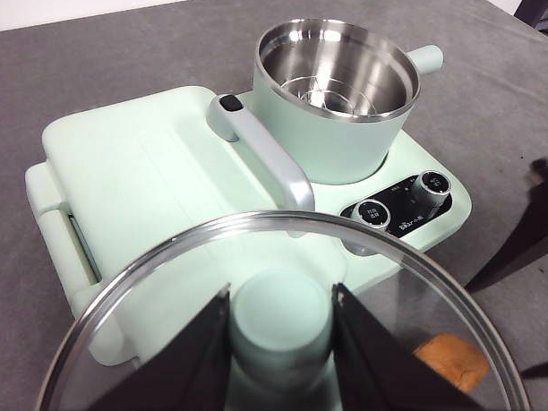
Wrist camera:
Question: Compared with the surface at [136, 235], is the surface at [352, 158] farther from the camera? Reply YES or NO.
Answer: YES

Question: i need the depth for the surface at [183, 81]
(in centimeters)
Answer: 55.6

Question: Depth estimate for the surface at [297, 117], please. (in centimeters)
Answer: 34.6

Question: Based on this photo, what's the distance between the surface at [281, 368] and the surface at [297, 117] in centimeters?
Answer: 26.9

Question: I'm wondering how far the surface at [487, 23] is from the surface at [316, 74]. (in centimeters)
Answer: 55.8

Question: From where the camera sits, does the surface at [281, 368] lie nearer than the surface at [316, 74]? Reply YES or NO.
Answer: YES

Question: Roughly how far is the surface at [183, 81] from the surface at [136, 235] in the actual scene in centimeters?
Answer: 32.1

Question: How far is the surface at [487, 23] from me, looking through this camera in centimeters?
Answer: 80.0

